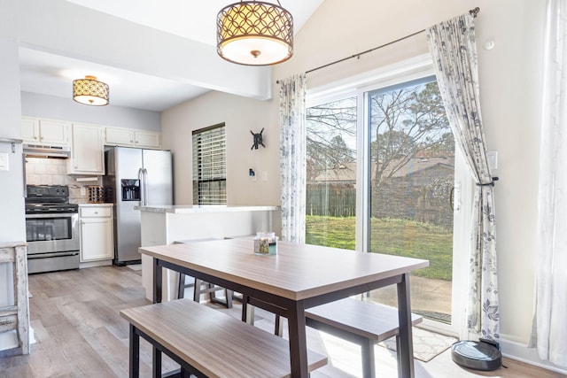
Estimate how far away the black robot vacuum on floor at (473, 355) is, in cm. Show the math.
Opposite edges: (451, 355), (501, 355)
Physical size ≈ 31.7 cm
Size in pixels = 501 - 451 = 50 px
Focal length ≈ 350 px
Distance from the camera = focal length × physical size / size in pixels = 350 × 31.7 / 50 = 221.9 cm
